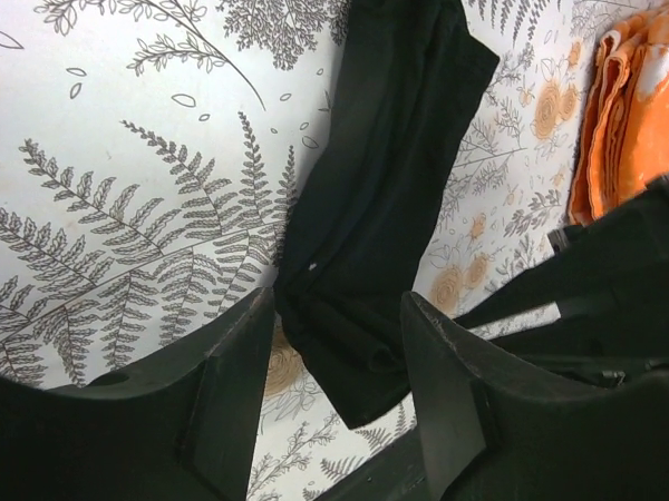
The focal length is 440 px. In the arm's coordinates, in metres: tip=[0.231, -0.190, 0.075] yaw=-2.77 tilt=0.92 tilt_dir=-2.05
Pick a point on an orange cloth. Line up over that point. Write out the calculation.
Orange cloth: pixel (650, 61)
Going straight down, the gripper lands at: (243, 258)
Offset right in the picture ≈ 0.365 m
Offset up in the picture ≈ 0.096 m
Picture right, in the arm's axes = (cos(yaw), sin(yaw)) = (cos(-2.77), sin(-2.77)) = (-0.932, -0.363)
Picture up, in the arm's axes = (-sin(yaw), cos(yaw)) = (0.363, -0.932)
Move = offset right * picture right + offset up * picture up = 0.365 * (-0.932, -0.363) + 0.096 * (0.363, -0.932) = (-0.305, -0.222) m
Goal = tip + move = (0.231, -0.190) + (-0.305, -0.222) = (-0.074, -0.412) m
Distance to move = sqrt((-0.305)^2 + (-0.222)^2) = 0.377 m
Already lined up (within 0.02 m)? 0.377 >= 0.02, so no
